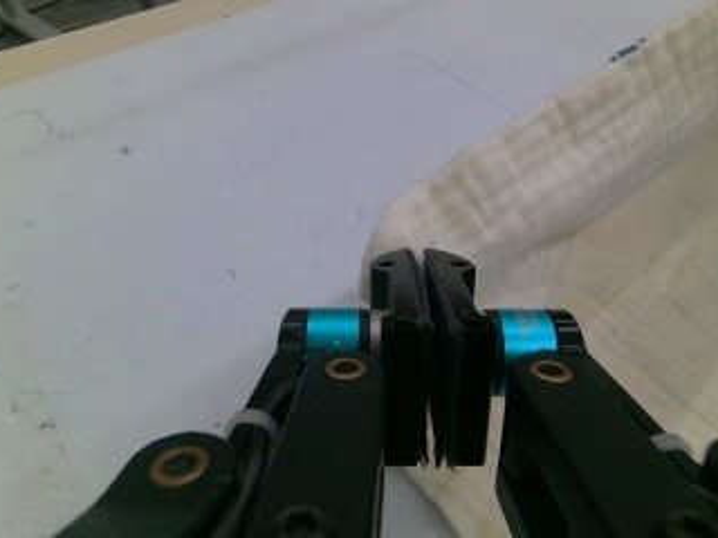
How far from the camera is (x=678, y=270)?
0.224 m

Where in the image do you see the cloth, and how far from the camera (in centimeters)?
(622, 169), 18.4 centimeters

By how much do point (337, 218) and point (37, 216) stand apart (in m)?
0.138

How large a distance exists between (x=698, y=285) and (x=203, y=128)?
0.262m

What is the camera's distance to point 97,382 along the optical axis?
179mm

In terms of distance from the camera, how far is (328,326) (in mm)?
87

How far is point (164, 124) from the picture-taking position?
27.1 centimetres

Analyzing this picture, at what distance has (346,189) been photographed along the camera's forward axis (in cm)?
24.6

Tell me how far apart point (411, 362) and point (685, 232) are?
224 millimetres

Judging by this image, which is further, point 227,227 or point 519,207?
point 227,227

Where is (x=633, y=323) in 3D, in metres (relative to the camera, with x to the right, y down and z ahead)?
(0.118, 0.024, 0.205)

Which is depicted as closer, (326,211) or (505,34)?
(326,211)

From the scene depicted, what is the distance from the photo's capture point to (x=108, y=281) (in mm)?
205

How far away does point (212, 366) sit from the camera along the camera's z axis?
0.605ft

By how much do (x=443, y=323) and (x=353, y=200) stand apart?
16.3cm

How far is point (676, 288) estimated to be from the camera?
21.8 centimetres

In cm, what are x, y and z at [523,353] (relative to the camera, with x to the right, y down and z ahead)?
(2.8, 1.4, 8.1)

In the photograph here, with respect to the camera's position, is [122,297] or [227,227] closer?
[122,297]
